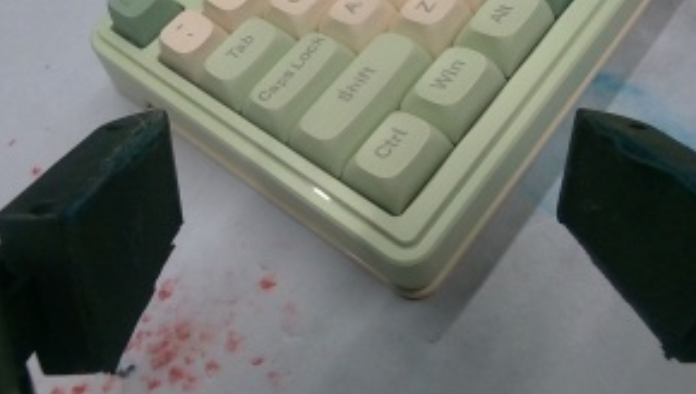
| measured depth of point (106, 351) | 8 cm. |
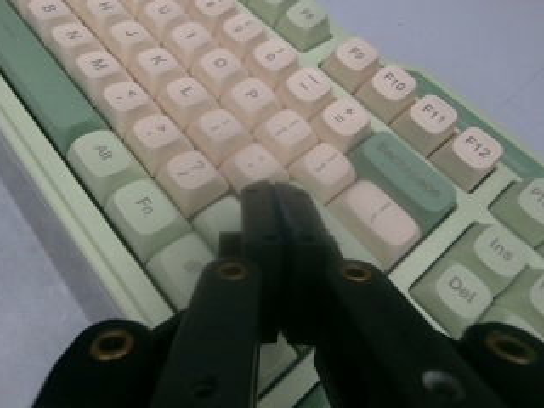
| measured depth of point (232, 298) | 6 cm. |
